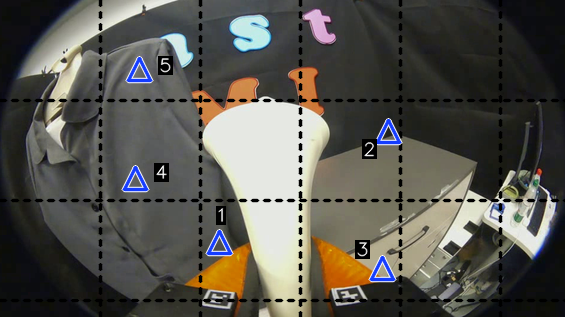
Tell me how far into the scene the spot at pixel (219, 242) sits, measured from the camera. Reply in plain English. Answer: The distance between the lens and the spot at pixel (219, 242) is 27.5 cm.
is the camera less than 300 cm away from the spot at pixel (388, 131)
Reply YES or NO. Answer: YES
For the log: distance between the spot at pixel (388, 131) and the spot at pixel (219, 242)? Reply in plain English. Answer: distance from the spot at pixel (388, 131) to the spot at pixel (219, 242) is roughly 133.3 cm
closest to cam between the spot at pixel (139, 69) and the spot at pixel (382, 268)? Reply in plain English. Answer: For the spot at pixel (139, 69) versus the spot at pixel (382, 268), closer to the camera is the spot at pixel (139, 69).
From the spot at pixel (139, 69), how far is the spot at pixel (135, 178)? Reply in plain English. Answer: The Euclidean distance from the spot at pixel (139, 69) to the spot at pixel (135, 178) measures 19.0 cm.
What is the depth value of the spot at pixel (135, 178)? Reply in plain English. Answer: The distance from the camera to the spot at pixel (135, 178) comes out to 22.9 cm.
